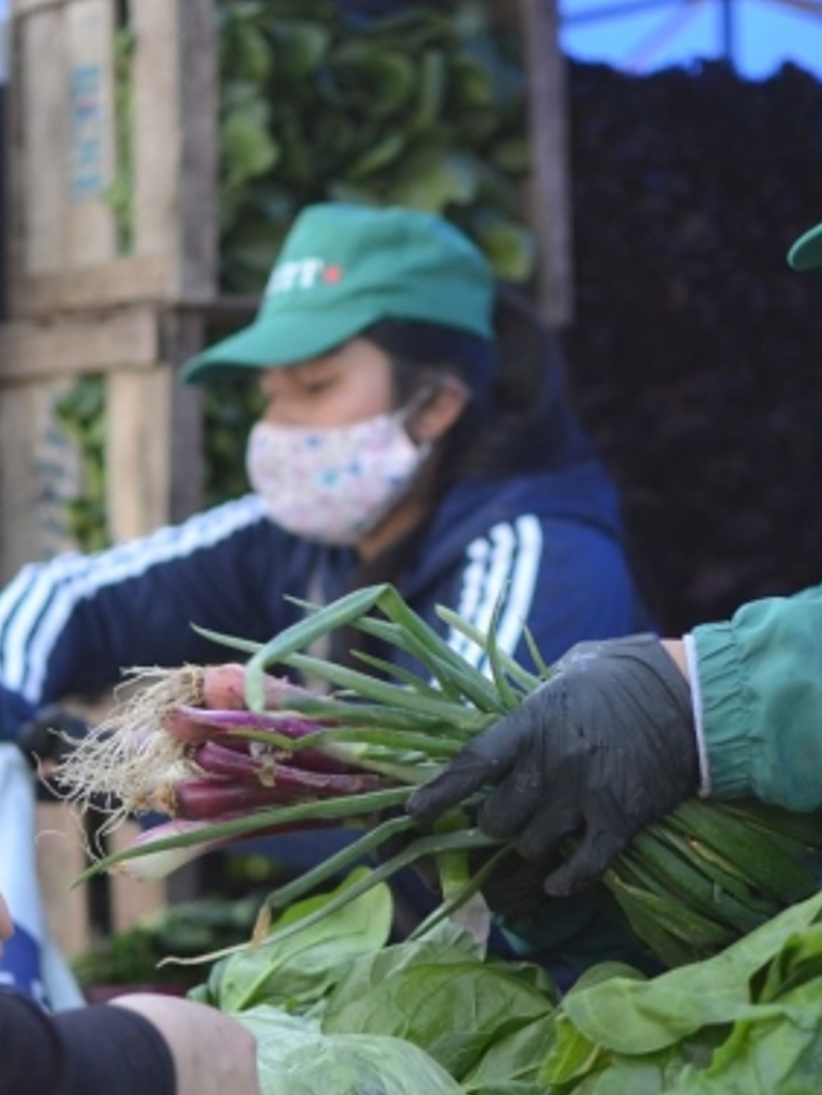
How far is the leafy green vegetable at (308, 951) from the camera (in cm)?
239.5
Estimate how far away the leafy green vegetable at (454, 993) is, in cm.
216.2
